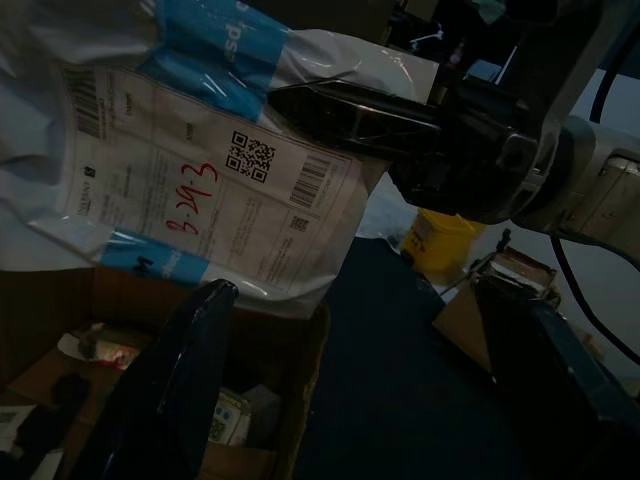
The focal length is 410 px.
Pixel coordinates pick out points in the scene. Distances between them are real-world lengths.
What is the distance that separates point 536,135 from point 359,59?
0.246 feet

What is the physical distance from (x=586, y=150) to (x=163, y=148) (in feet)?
0.62

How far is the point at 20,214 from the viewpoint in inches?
7.61

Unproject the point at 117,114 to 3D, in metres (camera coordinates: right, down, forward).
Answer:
(-0.093, -0.054, 0.182)

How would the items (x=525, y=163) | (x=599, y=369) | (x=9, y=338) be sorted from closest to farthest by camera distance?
(x=599, y=369) < (x=525, y=163) < (x=9, y=338)

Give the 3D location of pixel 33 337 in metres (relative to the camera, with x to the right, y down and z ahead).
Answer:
(-0.316, 0.112, 0.440)

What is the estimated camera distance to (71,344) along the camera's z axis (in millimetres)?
466

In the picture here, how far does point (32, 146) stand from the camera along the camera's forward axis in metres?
0.18

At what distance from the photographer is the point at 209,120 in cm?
17.7

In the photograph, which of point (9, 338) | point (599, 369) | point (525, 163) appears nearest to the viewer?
point (599, 369)

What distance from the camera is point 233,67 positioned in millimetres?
165

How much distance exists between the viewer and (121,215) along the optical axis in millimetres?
204

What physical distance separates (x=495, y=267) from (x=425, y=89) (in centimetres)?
120.9

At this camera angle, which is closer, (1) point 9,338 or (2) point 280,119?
(2) point 280,119

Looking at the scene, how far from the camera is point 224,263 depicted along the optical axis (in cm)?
21.2

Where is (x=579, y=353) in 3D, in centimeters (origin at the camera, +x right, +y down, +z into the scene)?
(4.6, 2.1, 7.3)

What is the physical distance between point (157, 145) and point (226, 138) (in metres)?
0.03

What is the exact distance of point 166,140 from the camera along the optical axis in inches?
7.29

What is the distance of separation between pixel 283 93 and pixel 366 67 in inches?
1.38

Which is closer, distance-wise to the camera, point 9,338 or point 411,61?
point 411,61

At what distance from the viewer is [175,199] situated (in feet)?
0.65

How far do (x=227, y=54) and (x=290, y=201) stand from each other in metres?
0.07

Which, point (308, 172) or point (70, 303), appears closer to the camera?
point (308, 172)
